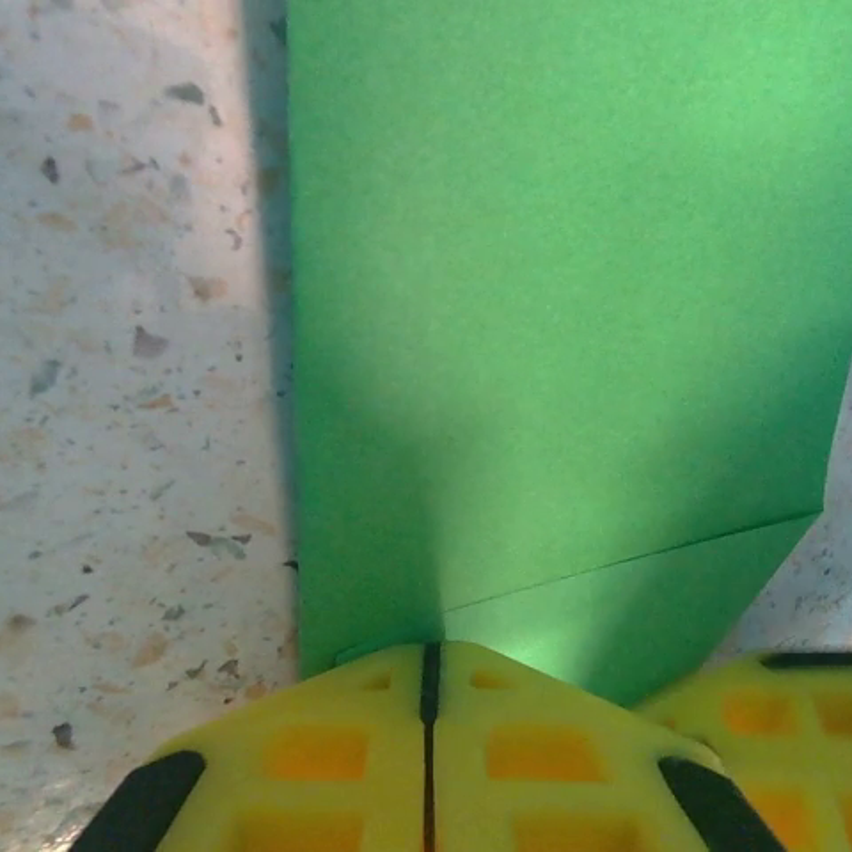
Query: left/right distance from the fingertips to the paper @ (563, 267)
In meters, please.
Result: Right 0.015 metres
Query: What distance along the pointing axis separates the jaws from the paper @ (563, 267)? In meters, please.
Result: 0.012 metres
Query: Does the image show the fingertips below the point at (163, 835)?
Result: No
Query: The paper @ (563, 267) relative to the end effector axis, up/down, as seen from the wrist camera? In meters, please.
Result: Up 0.053 metres
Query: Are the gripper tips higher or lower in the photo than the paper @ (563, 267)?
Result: Lower
